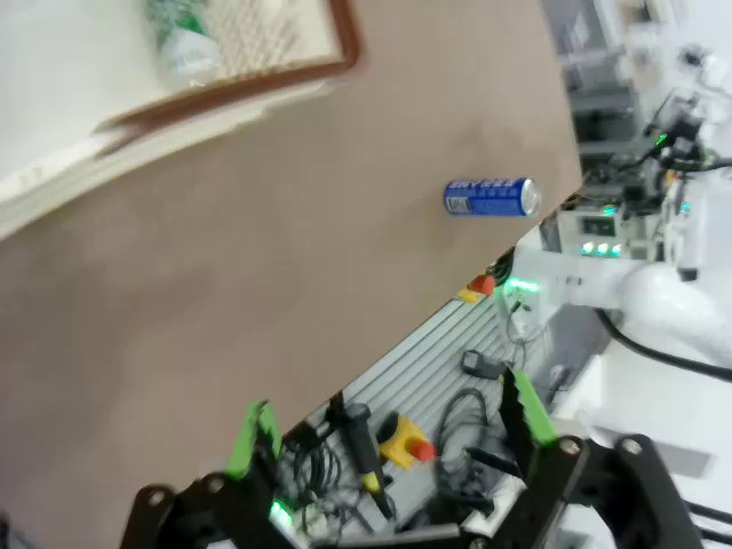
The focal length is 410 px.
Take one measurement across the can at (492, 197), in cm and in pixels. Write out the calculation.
True size ≈ 5.0 cm
Opposite edges: (492, 178), (492, 215)
Size in pixels = 215 − 178 = 37 px
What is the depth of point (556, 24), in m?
2.442
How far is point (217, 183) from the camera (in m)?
0.381
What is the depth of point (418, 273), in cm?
56.4
